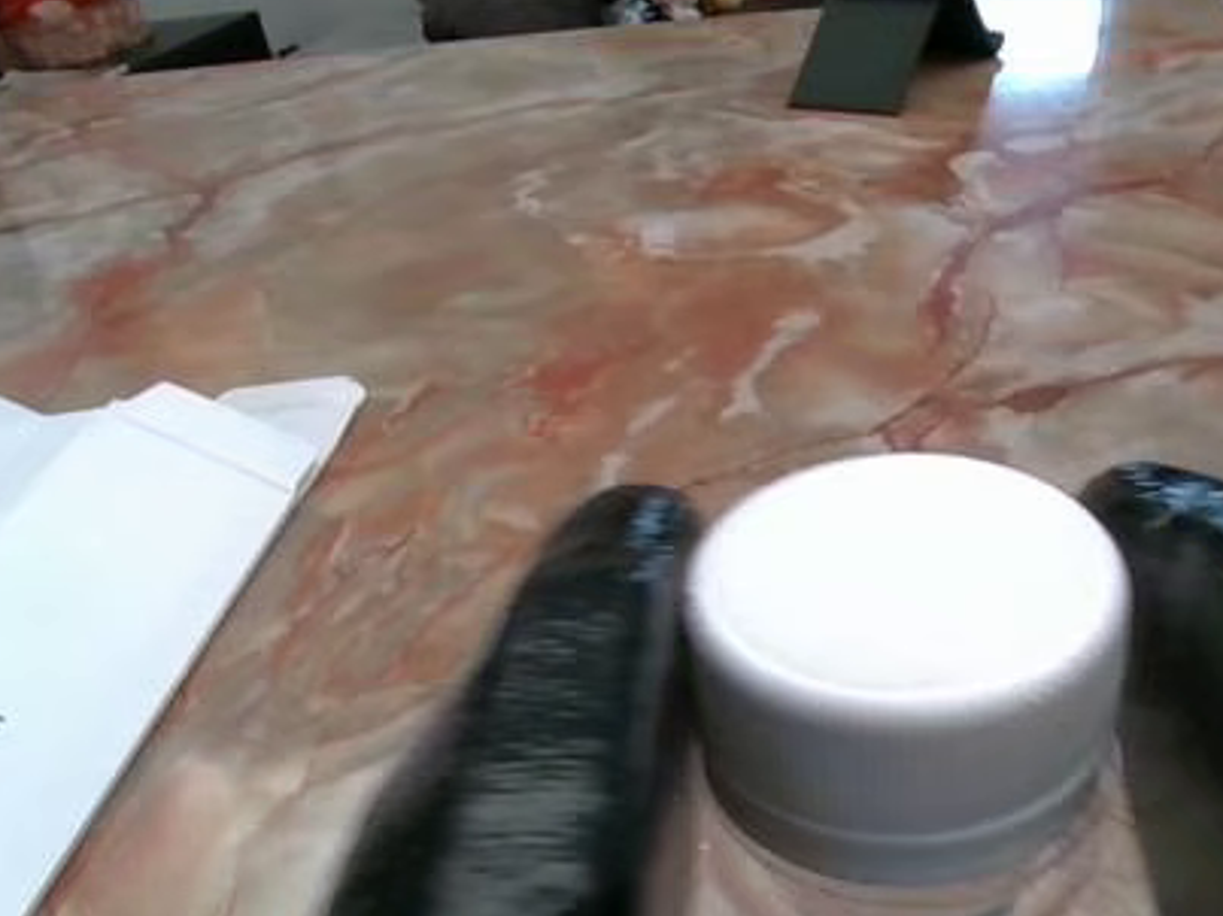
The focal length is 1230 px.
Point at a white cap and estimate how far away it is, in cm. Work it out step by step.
Location: (908, 617)
Endpoints: (696, 670), (1124, 670)
Size in the image = 1124 - 696 = 428 px
True size ~ 2.6 cm
Distance from the camera = focal length * true size / size in the image = 1230 * 2.6 / 428 = 7.5 cm
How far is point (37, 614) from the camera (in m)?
0.298
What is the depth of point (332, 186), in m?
0.616
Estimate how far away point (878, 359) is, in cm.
38.7
